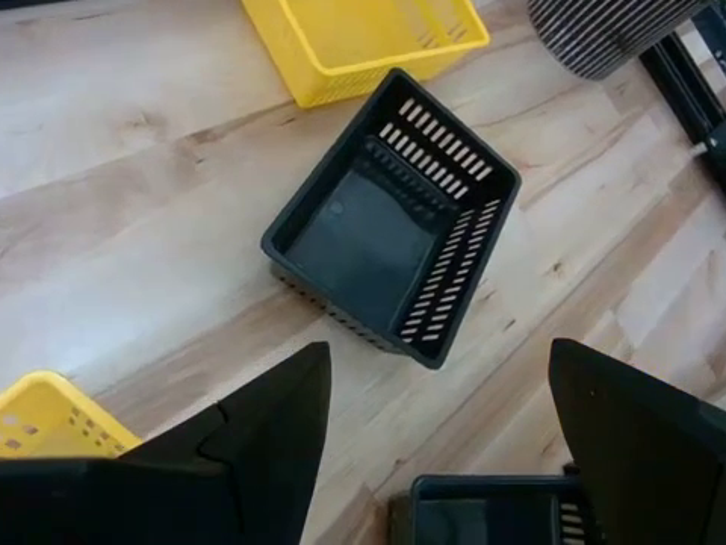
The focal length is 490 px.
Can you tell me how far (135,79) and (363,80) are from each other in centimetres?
13.7

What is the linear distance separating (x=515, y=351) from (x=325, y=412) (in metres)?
0.280

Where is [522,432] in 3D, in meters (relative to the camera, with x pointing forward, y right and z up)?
(0.332, 0.111, -0.111)

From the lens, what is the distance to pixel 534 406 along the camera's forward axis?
0.343 metres

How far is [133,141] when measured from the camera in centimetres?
27.8

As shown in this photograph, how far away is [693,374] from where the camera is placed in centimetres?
43.3

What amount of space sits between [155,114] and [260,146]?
61 millimetres

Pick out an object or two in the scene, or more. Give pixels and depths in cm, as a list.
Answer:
- black rectangular basket (394, 217): 33.8 cm

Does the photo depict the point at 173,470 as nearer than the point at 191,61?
Yes

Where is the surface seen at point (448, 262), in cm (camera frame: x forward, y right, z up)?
(31.7, 5.6, 0.6)

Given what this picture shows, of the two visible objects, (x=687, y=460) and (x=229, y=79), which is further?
(x=229, y=79)

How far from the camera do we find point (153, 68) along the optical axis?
0.968 feet

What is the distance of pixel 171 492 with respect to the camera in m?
0.047

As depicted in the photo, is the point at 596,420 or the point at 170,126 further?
the point at 170,126

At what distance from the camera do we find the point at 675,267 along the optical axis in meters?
0.469

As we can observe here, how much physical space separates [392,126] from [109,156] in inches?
6.70

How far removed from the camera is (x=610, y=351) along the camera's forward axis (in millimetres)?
393

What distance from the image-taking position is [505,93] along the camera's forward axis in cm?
43.2
